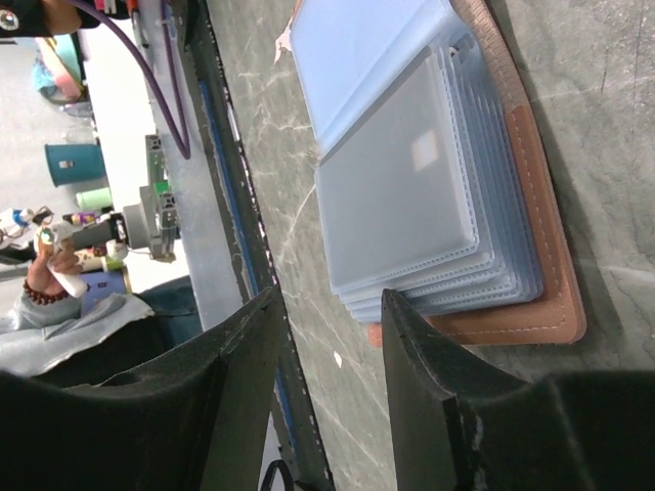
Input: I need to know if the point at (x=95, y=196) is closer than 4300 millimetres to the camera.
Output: yes
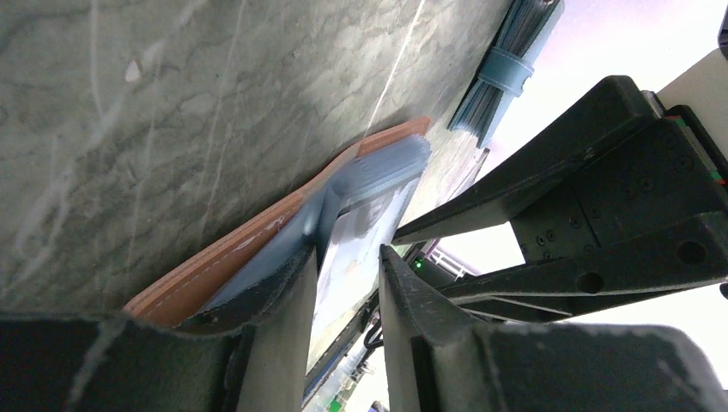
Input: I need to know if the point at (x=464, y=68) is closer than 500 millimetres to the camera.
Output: yes
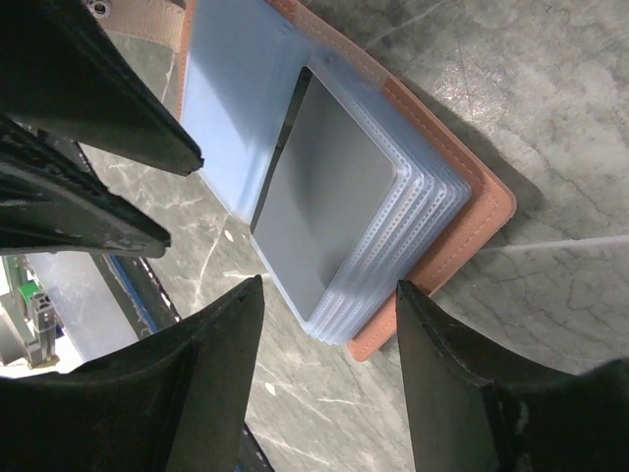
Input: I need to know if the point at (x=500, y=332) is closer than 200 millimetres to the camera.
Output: yes
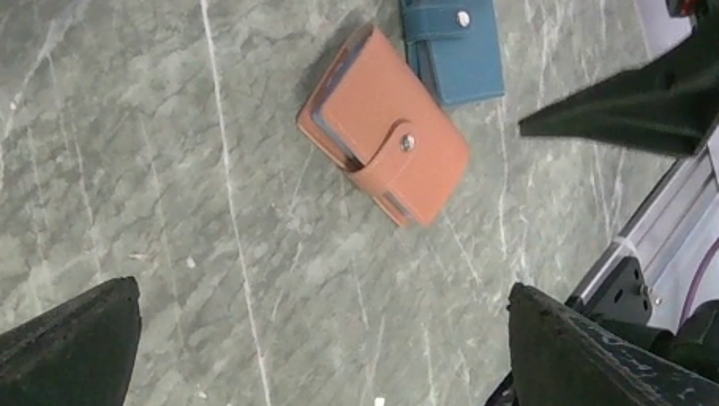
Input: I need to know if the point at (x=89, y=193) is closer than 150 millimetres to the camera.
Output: no
